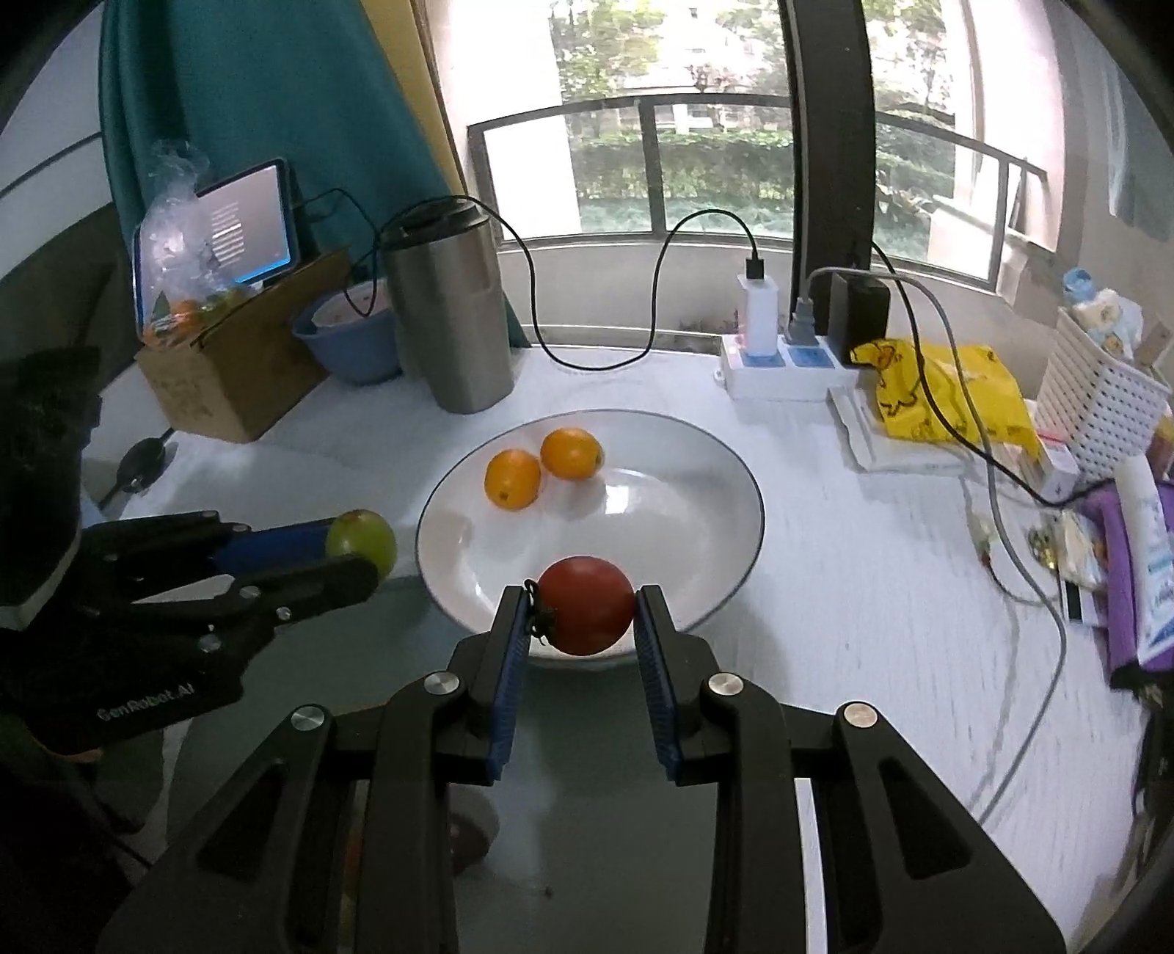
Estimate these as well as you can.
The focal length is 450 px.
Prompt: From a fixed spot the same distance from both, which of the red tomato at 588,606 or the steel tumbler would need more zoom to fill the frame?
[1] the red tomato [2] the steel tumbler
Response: 1

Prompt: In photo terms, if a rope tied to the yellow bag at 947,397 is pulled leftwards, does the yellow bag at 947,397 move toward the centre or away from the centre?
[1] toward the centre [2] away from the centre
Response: 1

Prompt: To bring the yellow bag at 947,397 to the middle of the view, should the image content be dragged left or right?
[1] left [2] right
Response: 1

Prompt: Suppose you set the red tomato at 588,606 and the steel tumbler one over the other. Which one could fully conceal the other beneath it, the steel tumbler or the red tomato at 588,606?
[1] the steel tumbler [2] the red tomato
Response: 1

